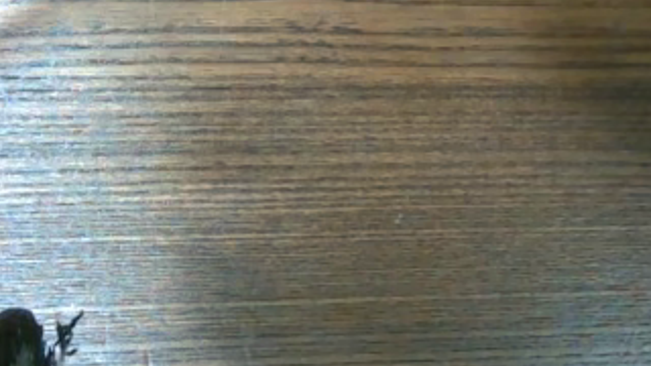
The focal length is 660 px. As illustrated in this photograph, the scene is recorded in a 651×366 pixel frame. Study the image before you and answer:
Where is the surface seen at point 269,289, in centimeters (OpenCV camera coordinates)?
(-1.1, 2.2, 13.9)

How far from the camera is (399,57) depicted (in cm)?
12.6

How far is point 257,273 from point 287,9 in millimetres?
54

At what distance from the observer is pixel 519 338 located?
145 millimetres

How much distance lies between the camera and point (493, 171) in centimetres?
13.3

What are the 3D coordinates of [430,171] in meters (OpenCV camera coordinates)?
(0.021, -0.002, 0.133)

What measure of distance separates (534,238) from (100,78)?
0.09 meters

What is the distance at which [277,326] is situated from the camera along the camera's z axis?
0.465 ft

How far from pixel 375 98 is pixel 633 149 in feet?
0.18

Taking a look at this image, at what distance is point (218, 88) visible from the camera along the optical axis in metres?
0.13

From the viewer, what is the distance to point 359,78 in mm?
127

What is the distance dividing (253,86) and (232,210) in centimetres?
2.5

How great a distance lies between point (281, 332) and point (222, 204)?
30mm

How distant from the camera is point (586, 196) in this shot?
13.5 cm

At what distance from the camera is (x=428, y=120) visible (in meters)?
0.13

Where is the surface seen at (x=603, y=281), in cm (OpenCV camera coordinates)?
(6.0, 2.1, 14.1)

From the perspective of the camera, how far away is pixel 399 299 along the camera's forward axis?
141 mm

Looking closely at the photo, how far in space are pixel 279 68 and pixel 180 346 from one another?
6.2 centimetres

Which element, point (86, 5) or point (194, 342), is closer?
point (86, 5)
